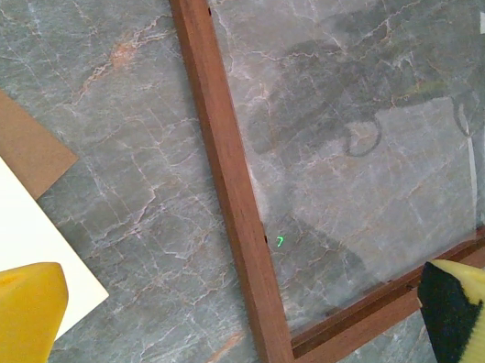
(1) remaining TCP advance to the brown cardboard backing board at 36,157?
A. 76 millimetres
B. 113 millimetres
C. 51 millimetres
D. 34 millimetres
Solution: A. 76 millimetres
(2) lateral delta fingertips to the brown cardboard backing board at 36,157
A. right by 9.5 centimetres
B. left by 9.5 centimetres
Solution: B. left by 9.5 centimetres
